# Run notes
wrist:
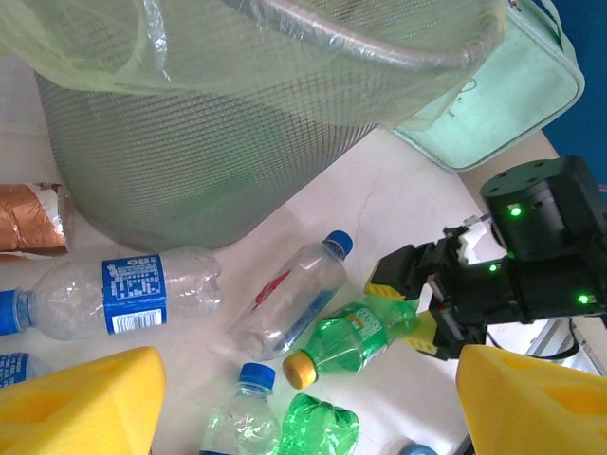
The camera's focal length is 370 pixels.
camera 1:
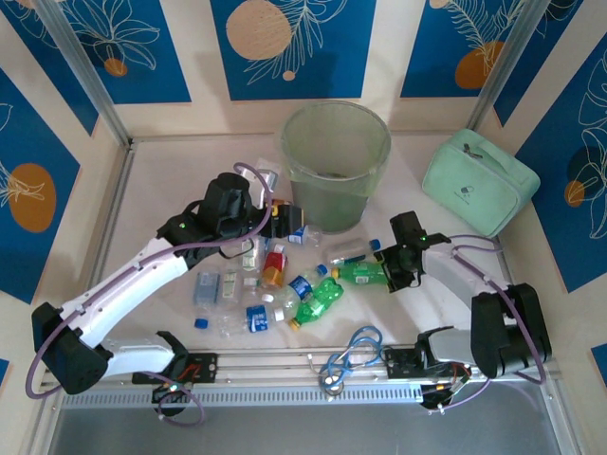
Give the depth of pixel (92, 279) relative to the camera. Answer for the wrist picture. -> 10.3 inches.
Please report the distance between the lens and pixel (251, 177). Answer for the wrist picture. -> 8.6 inches.
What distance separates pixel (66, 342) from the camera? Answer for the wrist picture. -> 11.1 inches.
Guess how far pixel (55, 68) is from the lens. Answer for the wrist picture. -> 6.2 inches.
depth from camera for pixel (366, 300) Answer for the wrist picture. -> 15.2 inches.
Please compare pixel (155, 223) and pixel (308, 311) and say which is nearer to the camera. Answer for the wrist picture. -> Pixel (155, 223).
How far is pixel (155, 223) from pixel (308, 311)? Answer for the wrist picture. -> 6.1 inches.
